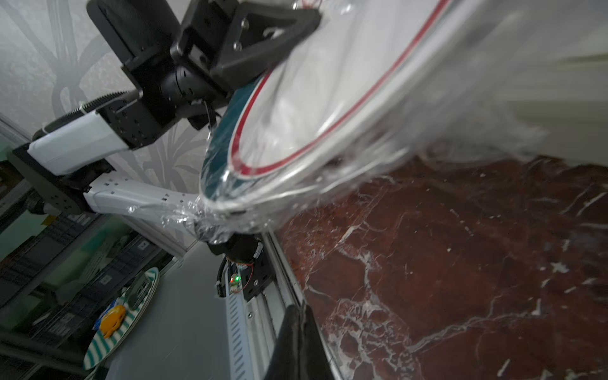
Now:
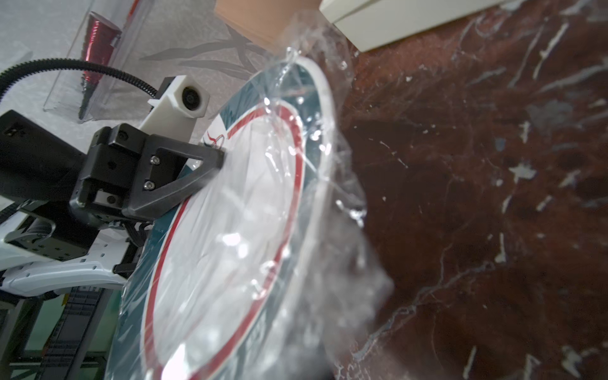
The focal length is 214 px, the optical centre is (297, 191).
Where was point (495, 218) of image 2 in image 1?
[536, 289]
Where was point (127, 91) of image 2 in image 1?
hidden
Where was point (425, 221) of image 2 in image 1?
[482, 275]
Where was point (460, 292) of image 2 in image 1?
[503, 325]
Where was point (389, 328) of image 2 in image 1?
[442, 335]
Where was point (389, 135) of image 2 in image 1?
[459, 207]
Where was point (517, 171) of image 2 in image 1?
[556, 266]
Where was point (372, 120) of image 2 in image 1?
[445, 191]
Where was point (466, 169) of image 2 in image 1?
[520, 252]
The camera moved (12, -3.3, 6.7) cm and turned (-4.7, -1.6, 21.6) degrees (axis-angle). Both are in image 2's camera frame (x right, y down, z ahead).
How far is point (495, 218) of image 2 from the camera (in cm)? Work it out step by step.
Same point in image 1: (536, 289)
Lens distortion: small, but non-square pixels can throw off triangulation
Depth ~ 11.8 cm
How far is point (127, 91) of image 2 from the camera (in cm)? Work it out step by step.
Same point in image 1: hidden, so can't triangulate
Depth ~ 54.2 cm
